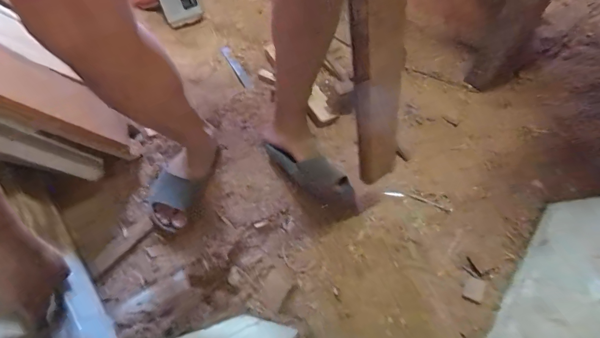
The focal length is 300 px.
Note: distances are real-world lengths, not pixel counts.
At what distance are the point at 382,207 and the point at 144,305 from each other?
1.818ft

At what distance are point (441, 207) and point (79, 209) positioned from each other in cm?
83.0

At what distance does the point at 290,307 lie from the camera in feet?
2.022

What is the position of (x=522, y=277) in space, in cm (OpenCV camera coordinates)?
(45.5, 22.2, 62.1)

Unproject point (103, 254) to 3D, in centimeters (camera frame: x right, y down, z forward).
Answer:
(-43.0, 18.7, 66.6)

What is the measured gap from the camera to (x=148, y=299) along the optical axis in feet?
2.079

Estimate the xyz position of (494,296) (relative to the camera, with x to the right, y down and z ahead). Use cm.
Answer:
(39.4, 25.8, 61.7)

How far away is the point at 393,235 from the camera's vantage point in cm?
68.9

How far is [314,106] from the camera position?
0.862m

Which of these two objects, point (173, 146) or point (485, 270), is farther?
point (173, 146)

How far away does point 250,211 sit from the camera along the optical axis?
0.722 metres

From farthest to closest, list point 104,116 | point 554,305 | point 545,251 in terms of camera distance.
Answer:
point 104,116 > point 545,251 > point 554,305

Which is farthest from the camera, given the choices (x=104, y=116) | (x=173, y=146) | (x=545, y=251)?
(x=173, y=146)

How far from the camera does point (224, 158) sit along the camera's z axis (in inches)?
31.15

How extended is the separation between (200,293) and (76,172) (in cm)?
38.2

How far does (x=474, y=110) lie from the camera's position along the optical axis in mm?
857

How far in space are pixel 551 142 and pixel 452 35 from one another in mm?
412

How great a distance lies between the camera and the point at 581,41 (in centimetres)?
81.5

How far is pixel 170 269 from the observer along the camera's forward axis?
0.663 m

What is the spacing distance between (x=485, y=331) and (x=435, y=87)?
25.21 inches

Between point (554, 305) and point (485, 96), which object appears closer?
point (554, 305)

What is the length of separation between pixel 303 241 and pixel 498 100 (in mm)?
693

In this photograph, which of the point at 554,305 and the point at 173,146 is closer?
the point at 554,305
